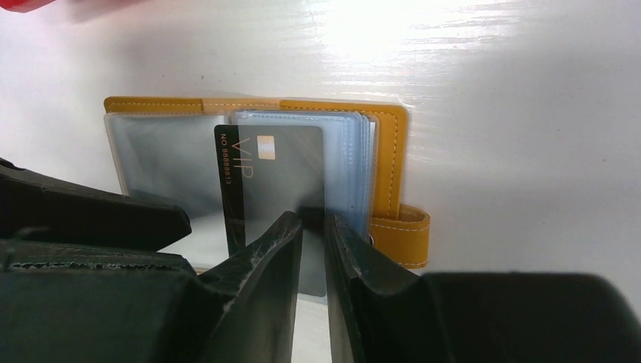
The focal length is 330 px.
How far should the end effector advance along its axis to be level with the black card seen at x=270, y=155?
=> approx. 2.5 centimetres
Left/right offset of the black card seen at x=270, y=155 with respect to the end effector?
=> 2.0 centimetres left
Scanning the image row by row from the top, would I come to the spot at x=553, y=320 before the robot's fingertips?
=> no
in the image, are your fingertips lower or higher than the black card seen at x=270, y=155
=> lower
